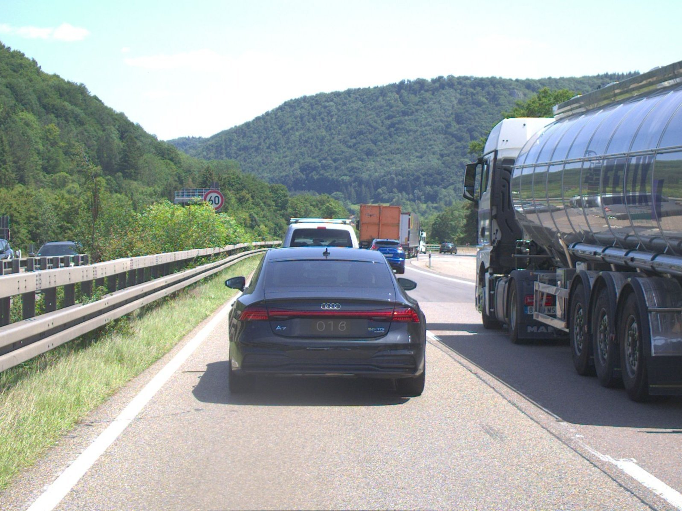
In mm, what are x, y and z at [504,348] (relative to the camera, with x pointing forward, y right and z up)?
(19850, 2209, -1251)

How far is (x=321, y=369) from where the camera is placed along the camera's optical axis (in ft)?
41.7

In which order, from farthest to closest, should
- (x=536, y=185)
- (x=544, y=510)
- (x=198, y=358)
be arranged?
(x=536, y=185) > (x=198, y=358) > (x=544, y=510)

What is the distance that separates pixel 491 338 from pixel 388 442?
1096 cm

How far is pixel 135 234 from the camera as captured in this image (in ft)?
95.8

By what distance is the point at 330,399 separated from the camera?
44.2 feet

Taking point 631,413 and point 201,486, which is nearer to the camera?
point 201,486

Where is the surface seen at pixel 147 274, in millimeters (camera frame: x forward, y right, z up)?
(24286, -3225, -314)

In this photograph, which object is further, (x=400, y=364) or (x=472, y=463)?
(x=400, y=364)

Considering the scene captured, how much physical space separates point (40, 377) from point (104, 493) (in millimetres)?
4324

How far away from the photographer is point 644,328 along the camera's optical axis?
45.5 feet

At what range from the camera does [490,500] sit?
845 centimetres

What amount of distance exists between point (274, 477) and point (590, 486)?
1963mm

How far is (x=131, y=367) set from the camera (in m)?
15.2

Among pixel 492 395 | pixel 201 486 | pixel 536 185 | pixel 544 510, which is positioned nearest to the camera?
pixel 544 510

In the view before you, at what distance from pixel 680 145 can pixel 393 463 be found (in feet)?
15.7

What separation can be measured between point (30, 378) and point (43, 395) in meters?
0.60

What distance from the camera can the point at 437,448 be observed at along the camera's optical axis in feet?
34.7

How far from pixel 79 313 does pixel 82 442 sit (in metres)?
4.26

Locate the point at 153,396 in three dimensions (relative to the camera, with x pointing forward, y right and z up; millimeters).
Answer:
(13488, -1734, -1293)

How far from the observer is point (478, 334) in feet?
74.5

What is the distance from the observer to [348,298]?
12845 millimetres

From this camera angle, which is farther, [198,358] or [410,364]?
[198,358]
